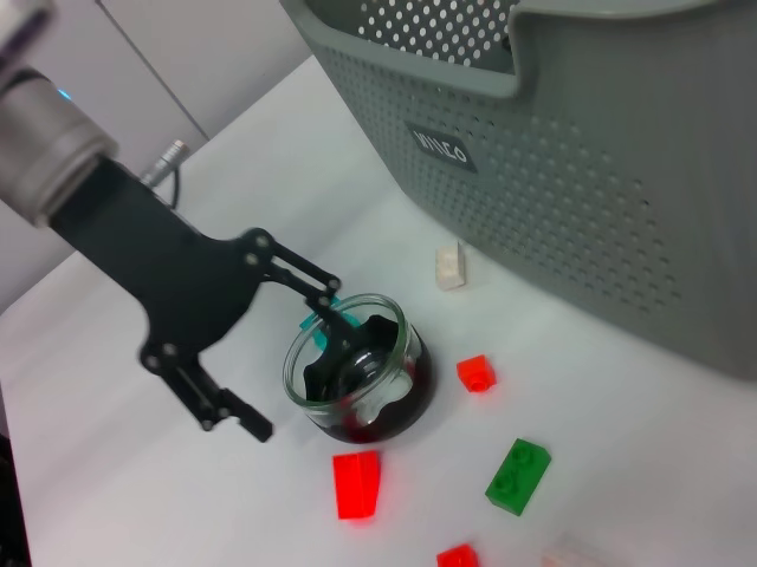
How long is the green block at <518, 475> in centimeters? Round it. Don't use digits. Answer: Three centimetres
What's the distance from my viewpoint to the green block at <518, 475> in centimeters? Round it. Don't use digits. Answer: Thirty-three centimetres
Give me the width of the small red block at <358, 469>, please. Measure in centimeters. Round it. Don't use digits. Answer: Two centimetres
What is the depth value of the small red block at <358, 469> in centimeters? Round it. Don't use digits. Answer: Thirty-six centimetres
